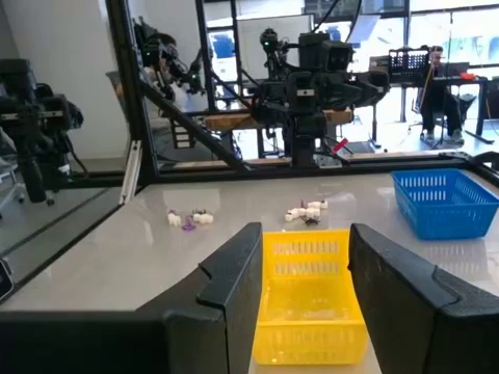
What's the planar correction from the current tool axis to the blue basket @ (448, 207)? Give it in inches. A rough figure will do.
8 in to the right, 5 in down
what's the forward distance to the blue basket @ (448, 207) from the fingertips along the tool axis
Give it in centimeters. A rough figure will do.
about 30 cm
